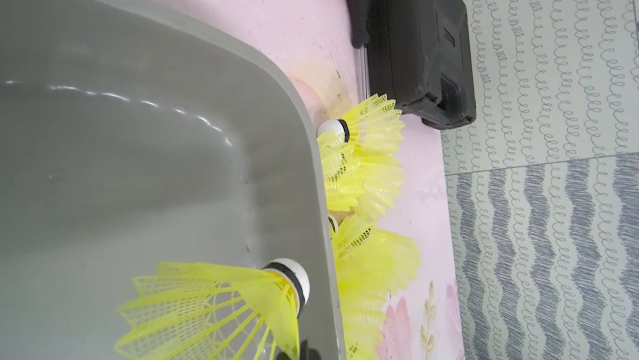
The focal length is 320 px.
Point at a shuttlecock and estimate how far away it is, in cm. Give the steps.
Position in the image: (371, 126)
Edge pixels: (323, 122), (404, 125)
Size in pixels = √((404 - 323)² + (125 - 122)²) = 81 px
True size ≈ 7.9 cm
Distance from the camera = focal length × true size / size in pixels = 320 × 7.9 / 81 = 31.2 cm
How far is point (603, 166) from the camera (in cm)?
48.8
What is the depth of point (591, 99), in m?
0.49
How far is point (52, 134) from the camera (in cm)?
14.9
